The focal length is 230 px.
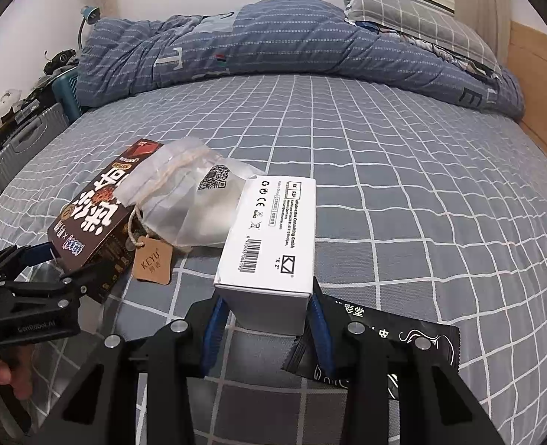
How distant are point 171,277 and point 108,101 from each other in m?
0.966

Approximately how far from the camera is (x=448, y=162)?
267 mm

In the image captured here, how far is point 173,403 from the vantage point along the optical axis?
40mm

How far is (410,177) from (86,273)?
1.075ft

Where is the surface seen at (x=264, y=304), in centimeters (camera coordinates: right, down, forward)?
(-0.4, 3.5, 9.3)

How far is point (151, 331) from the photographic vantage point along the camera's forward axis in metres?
0.134

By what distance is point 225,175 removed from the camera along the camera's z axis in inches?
6.38

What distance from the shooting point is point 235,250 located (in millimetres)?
96

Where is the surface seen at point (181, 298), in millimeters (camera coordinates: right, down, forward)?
(-68, 56, 153)

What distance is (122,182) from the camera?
15.7 cm

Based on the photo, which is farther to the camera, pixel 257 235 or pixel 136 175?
pixel 136 175

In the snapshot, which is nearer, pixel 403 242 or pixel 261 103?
pixel 403 242

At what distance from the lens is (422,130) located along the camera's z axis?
34.9cm

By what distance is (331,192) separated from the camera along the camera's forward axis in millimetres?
219

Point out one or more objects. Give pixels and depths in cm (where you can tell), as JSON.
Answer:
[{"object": "white box", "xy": [272, 241], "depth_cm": 9.8}, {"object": "bed", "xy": [394, 208], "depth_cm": 19.9}, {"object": "tan tag", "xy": [152, 263], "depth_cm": 15.8}, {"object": "clear drawstring bag", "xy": [182, 193]}, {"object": "black sachet", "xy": [401, 327], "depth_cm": 12.4}]

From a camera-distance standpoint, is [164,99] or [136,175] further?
[164,99]

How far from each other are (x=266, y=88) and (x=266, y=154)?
35.9 cm

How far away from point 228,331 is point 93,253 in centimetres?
11.2
